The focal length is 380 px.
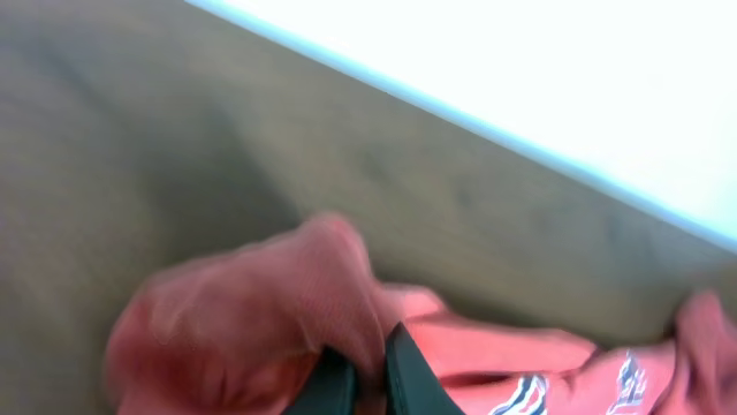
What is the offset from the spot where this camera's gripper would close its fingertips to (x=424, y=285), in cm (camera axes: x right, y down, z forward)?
(3.9, 2.2, 17.4)

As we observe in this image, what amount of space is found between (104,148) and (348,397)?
203 millimetres

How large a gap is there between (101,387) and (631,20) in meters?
0.39

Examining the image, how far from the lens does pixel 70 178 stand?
18.2 centimetres

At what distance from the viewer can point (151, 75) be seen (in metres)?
0.23

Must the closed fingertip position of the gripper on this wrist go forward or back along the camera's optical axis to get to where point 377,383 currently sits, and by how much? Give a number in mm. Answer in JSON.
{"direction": "back", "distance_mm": 19}

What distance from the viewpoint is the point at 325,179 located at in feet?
0.88

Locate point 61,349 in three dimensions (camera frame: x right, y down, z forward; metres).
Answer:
(-0.126, 0.058, 0.151)

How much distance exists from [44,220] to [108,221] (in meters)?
0.02

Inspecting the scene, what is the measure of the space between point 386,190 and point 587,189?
13.16 inches

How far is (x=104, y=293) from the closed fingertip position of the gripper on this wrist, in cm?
14.0

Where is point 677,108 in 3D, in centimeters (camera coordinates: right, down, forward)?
(29.1, -9.4, 35.2)

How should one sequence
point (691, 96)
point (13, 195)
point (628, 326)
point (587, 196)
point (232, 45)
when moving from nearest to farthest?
point (13, 195)
point (232, 45)
point (691, 96)
point (628, 326)
point (587, 196)

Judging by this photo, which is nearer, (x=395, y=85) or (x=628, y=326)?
(x=395, y=85)

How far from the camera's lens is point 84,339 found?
15.6 cm

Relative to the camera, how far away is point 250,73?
0.906 ft

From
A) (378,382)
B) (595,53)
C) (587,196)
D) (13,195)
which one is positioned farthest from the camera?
(587,196)

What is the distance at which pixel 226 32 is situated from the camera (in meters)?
0.28

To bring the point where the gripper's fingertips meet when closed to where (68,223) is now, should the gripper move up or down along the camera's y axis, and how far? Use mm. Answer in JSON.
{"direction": "up", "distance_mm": 27}

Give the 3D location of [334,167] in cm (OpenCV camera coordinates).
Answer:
(-2.7, -3.0, 27.6)

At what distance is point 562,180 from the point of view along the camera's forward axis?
0.46 m

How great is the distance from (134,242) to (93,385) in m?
0.06

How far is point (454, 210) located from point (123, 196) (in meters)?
0.24

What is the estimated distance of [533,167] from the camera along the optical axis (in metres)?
0.44

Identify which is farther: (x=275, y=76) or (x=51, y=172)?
(x=275, y=76)

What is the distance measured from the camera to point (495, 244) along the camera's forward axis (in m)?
0.34

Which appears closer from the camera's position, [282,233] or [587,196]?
[282,233]
